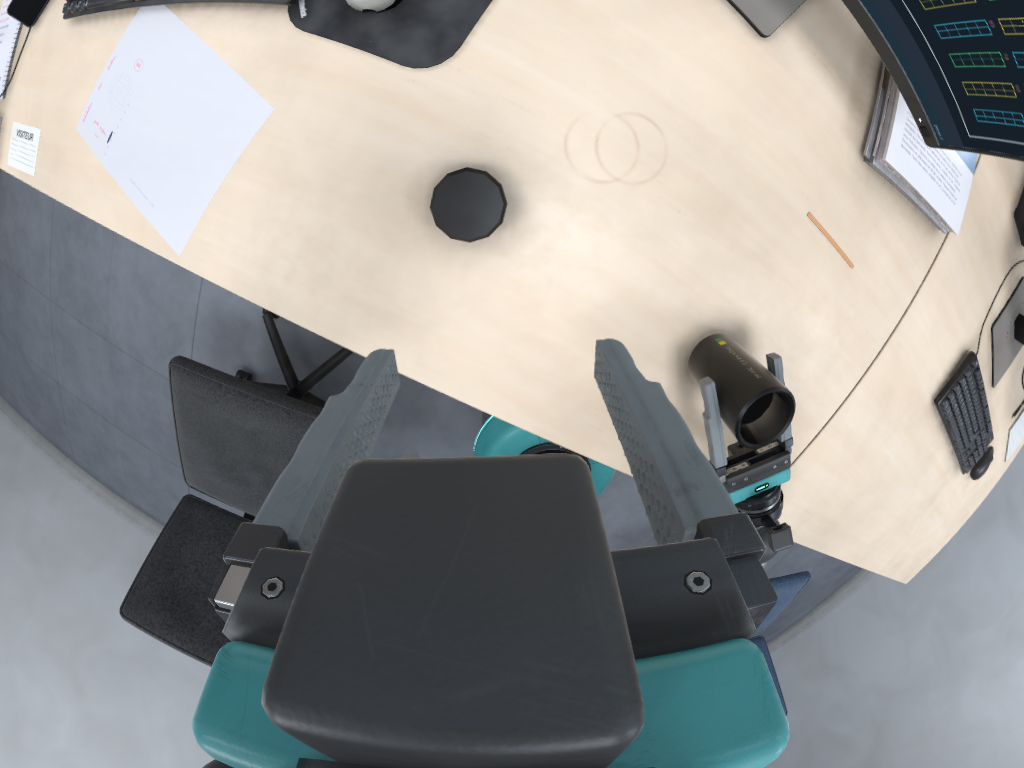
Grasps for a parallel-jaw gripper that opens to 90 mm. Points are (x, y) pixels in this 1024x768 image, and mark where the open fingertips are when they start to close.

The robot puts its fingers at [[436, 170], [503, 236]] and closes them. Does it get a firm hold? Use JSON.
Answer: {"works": true}

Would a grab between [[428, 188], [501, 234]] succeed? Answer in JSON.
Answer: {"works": true}

